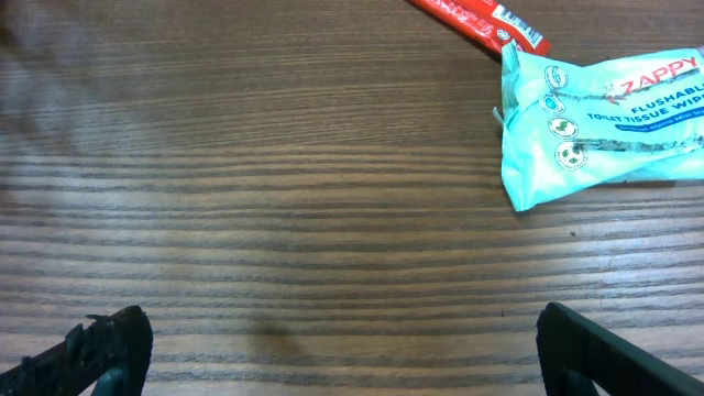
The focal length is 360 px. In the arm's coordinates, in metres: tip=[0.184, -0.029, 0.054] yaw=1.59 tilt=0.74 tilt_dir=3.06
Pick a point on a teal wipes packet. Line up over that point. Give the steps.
Teal wipes packet: at (602, 121)
Where the gripper would land: (336, 315)
Offset right in the image ~ 0.127 m
Offset up in the image ~ 0.092 m
Image right, in the arm's axes = (cos(yaw), sin(yaw)) = (cos(1.59), sin(1.59)) = (-0.019, 1.000)
Image up, in the arm's axes = (-sin(yaw), cos(yaw)) = (-1.000, -0.019)
Move = offset right * image right + offset up * image up = 0.127 * (-0.019, 1.000) + 0.092 * (-1.000, -0.019) = (-0.094, 0.125) m
Target = tip + move = (0.184, -0.029) + (-0.094, 0.125) = (0.090, 0.096) m
Distance to move = sqrt((-0.094)**2 + 0.125**2) = 0.156 m
Lined up already (within 0.02 m)? 0.156 >= 0.02, so no
